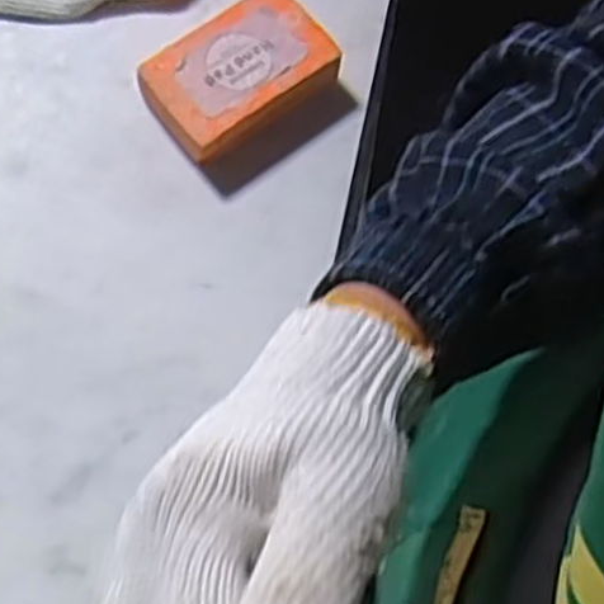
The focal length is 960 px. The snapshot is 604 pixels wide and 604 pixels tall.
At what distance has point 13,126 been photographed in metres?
0.494

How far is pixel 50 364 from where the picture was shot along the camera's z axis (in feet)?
1.500

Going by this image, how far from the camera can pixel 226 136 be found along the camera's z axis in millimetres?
471

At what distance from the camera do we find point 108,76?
0.506 metres

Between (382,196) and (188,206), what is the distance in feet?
0.538

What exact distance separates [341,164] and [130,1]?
151 mm

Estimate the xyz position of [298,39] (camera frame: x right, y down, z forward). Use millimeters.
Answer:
(-2, -137, 490)

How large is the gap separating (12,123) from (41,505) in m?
0.197

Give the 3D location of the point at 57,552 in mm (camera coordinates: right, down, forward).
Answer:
(-108, 109, 430)

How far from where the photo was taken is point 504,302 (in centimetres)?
32.0

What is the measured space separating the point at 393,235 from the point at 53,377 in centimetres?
21.0

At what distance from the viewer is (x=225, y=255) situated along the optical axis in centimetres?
48.2

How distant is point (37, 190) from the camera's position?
1.586 ft

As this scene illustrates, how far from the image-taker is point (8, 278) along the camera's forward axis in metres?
0.469

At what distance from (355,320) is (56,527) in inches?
8.14

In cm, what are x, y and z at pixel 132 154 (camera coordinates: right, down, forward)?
(-8.9, -7.8, 49.4)

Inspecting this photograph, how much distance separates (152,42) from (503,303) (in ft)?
0.925

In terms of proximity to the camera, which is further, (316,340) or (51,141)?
(51,141)

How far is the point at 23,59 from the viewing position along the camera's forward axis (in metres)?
0.505
